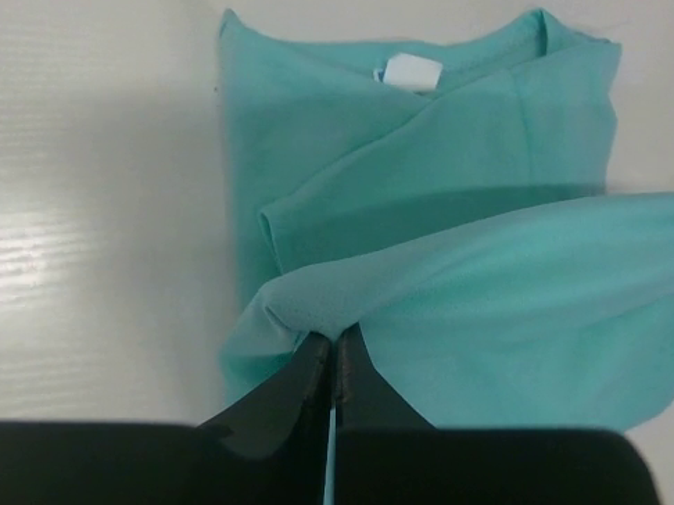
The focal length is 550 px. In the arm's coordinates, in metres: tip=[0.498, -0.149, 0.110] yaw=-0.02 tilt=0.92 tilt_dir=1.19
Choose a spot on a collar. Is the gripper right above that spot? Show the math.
Collar: at (468, 53)
Going straight down, the gripper lands at: (254, 298)
Offset right in the image ≈ 0.104 m
Offset up in the image ≈ 0.117 m
Image right, in the arm's axes = (cos(yaw), sin(yaw)) = (cos(-0.02), sin(-0.02)) = (1.000, -0.020)
Image up, in the arm's axes = (-sin(yaw), cos(yaw)) = (0.020, 1.000)
Move = offset right × image right + offset up × image up = 0.104 × (1.000, -0.020) + 0.117 × (0.020, 1.000) = (0.106, 0.115) m
New position = tip + move = (0.498, -0.149) + (0.106, 0.115) = (0.604, -0.034) m
Distance to move = √(0.106² + 0.115²) = 0.156 m
Lined up (within 0.02 m)? 0.156 ≥ 0.02, so no
